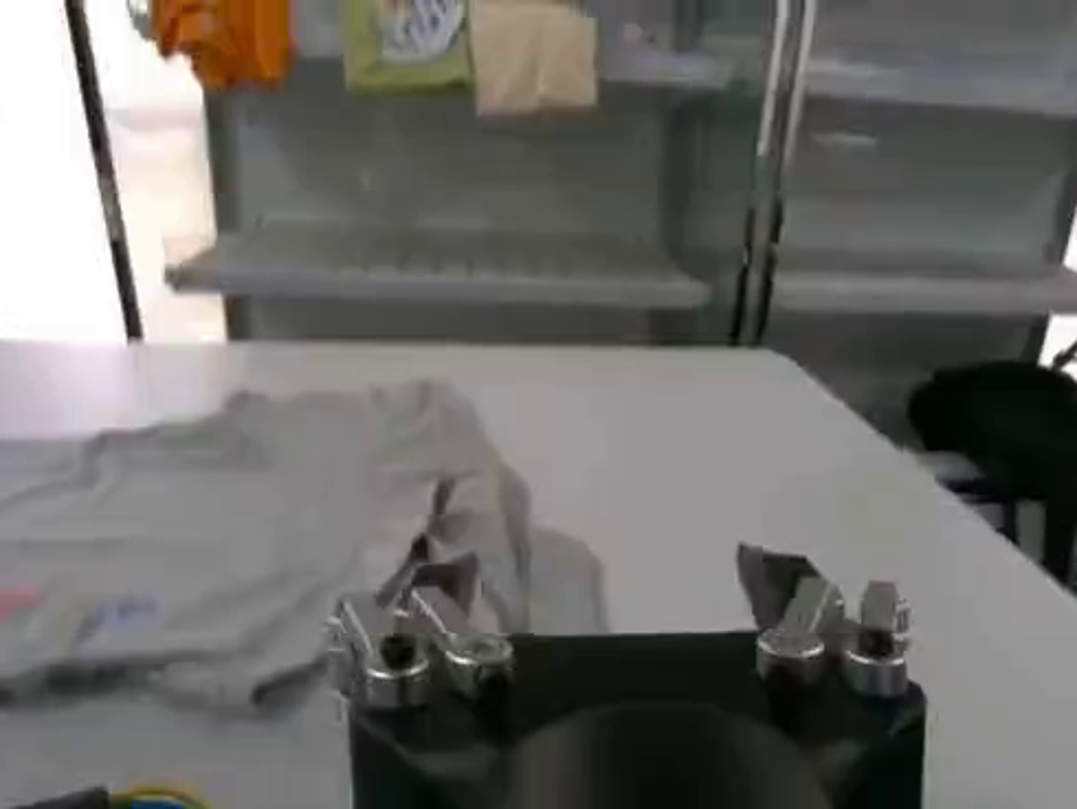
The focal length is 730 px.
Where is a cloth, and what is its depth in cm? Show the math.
Location: (403, 34)
Edge pixels: (343, 46), (467, 46)
Apparent size = 467 - 343 = 124 px
Physical size ≈ 17.8 cm
Depth = focal length × physical size / apparent size = 730 × 17.8 / 124 = 104.8 cm
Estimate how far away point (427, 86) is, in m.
1.086
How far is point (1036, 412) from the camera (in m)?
1.374
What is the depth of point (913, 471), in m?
0.534
